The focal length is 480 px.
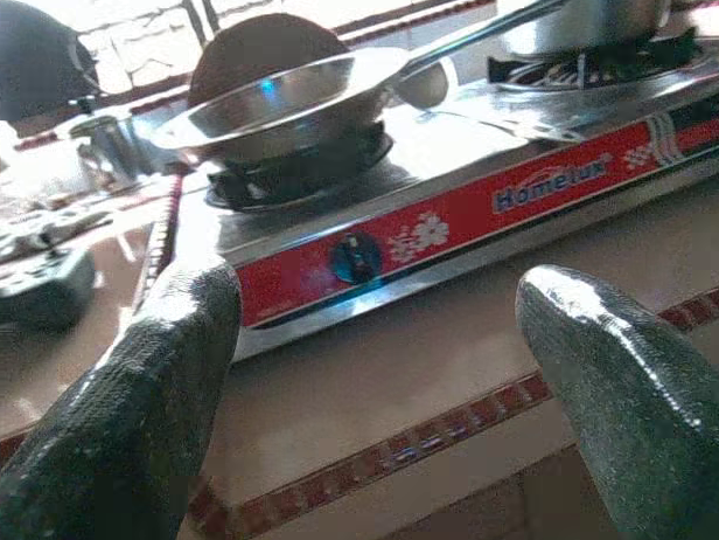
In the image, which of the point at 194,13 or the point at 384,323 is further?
the point at 194,13

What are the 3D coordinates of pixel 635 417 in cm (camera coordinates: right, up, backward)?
(3.9, -2.1, -6.7)

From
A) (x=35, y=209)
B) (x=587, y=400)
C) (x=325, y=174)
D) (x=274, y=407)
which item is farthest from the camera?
(x=35, y=209)

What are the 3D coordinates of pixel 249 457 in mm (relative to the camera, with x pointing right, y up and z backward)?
(-73, -124, -315)

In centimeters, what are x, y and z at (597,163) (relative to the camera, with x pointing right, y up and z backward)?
(20.0, 9.0, -40.0)

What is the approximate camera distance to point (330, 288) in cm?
36.8

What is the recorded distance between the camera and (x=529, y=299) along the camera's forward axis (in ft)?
0.33

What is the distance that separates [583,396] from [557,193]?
0.35 meters

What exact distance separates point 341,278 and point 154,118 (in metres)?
0.48

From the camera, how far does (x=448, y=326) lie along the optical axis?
1.229ft

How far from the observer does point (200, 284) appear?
8.6cm

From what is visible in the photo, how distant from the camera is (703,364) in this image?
0.211ft

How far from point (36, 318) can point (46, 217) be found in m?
0.29

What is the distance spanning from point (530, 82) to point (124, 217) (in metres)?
0.49

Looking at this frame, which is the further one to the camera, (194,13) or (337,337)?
(194,13)

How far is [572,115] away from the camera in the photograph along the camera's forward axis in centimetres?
43.1

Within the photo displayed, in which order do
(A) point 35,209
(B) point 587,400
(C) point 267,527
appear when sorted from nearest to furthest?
1. (B) point 587,400
2. (C) point 267,527
3. (A) point 35,209

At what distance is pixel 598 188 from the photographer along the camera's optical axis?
1.309 feet

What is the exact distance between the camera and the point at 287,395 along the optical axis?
1.167ft

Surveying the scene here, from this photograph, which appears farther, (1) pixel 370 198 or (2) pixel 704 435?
(1) pixel 370 198

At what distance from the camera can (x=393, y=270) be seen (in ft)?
1.23

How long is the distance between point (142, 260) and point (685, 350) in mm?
393

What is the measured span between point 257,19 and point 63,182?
1.149 feet
